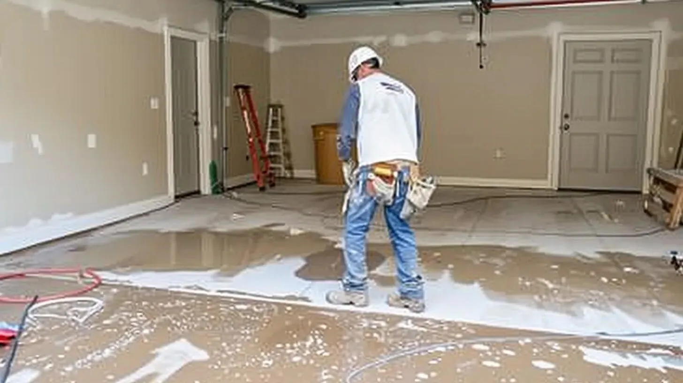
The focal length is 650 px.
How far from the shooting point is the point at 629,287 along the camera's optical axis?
4.12m

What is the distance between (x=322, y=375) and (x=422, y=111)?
6815mm

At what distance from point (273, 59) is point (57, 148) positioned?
4.81 m

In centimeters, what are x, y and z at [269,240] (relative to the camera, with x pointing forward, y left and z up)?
(551, 61, -41)

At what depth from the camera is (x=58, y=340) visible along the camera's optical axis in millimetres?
3162

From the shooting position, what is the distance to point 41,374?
277 cm

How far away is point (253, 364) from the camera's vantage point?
288 centimetres

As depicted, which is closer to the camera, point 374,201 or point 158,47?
point 374,201

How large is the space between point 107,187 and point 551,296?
4.26 meters

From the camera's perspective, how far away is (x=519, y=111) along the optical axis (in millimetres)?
8805

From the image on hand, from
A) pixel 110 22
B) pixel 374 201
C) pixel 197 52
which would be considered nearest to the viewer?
pixel 374 201

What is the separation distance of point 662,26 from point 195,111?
5.92 meters

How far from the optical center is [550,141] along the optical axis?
8.74 meters

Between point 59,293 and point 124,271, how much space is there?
0.58 m

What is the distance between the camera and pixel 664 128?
27.3 ft

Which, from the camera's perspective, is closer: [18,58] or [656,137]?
[18,58]

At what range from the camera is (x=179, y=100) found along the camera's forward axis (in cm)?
771

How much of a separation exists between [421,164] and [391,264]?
4.76m

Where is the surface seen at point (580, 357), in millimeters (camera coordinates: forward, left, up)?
(2973, -1091, -759)

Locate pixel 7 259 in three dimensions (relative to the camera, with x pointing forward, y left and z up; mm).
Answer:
(4836, 2487, -504)

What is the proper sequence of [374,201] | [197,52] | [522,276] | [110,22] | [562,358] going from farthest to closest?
[197,52]
[110,22]
[522,276]
[374,201]
[562,358]

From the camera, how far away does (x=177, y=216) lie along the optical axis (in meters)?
6.63

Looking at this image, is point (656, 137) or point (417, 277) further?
point (656, 137)
